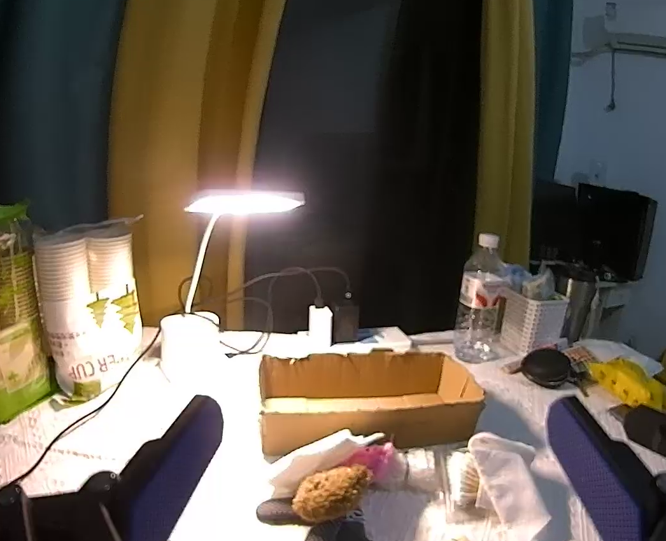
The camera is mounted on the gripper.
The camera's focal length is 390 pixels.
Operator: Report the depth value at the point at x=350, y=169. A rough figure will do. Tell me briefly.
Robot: Relative to the camera, the point at x=350, y=169 sits at a depth of 104 centimetres.
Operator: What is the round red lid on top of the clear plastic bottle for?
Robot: The bottle's lid is white, not red; it closes the bottle.
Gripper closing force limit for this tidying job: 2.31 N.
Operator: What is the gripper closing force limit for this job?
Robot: The gripper closing force limit is 2.31 N.
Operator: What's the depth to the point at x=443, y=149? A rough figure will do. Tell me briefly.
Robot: From where the picture was taken, the point at x=443, y=149 is about 118 centimetres away.
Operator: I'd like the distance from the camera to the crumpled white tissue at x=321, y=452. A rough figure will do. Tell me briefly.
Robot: The distance from the camera to the crumpled white tissue at x=321, y=452 is 32 centimetres.
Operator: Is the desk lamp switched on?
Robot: Yes, it is lit.
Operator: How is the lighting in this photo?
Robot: The desk lamp makes a bright, overexposed patch on the left of the table, while the window area behind is very dark.
